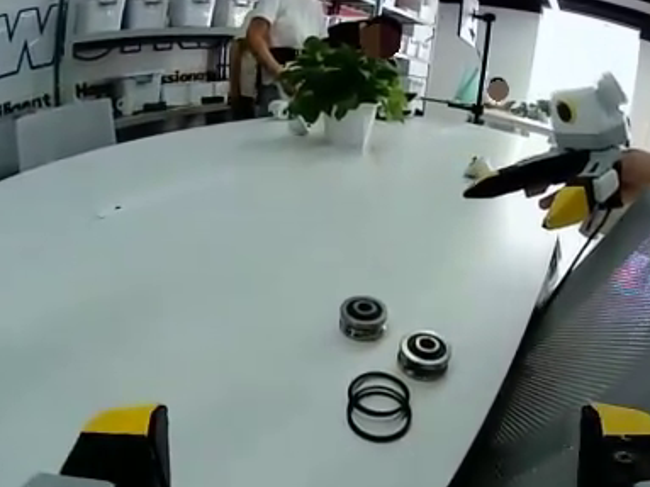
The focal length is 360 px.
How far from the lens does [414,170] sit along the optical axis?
793 millimetres

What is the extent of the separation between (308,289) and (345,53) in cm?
73.9

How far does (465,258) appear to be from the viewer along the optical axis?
0.429 meters

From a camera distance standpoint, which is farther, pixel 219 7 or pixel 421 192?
pixel 219 7

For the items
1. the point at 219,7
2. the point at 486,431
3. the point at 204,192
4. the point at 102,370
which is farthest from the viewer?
the point at 219,7

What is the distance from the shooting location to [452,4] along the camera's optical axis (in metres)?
4.778

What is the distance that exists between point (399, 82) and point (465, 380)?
0.856 m

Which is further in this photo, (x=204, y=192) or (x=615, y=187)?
(x=204, y=192)

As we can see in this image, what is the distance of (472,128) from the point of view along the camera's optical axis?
166.3 centimetres

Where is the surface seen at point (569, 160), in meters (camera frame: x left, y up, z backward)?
(-0.244, 0.087, -0.295)

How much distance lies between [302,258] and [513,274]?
0.260 metres

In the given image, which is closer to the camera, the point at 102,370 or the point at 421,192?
the point at 102,370

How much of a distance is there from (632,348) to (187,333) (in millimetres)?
356

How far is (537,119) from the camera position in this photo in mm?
3712

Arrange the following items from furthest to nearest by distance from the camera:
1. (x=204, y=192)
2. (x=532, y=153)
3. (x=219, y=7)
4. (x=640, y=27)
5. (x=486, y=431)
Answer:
(x=640, y=27)
(x=219, y=7)
(x=532, y=153)
(x=204, y=192)
(x=486, y=431)

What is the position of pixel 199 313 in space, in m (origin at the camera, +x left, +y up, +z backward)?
(0.119, -0.064, -0.318)

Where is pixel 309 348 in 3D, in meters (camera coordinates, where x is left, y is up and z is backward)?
(0.014, -0.086, -0.286)

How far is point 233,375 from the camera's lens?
0.833ft

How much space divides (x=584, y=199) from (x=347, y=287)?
0.821 ft

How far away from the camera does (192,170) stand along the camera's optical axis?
0.721m

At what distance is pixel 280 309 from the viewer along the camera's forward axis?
329mm

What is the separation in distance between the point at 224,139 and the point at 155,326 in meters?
0.811

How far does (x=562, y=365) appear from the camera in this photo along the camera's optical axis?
0.234 m
